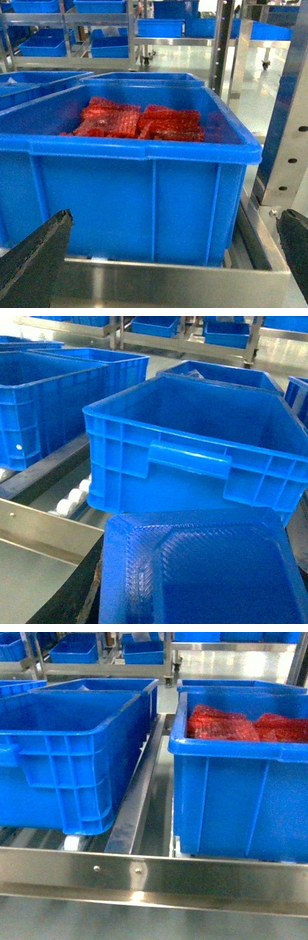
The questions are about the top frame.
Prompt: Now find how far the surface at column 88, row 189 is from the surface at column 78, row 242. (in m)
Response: Looks like 0.084 m.

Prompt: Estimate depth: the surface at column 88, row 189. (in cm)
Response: I'd say 28.4 cm.

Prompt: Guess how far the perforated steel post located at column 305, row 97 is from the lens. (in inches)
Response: That's 12.4 in.

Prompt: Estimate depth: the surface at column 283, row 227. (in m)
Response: About 0.098 m.

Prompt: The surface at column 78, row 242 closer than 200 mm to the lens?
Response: No.

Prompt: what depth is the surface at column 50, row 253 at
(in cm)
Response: About 8.0 cm.

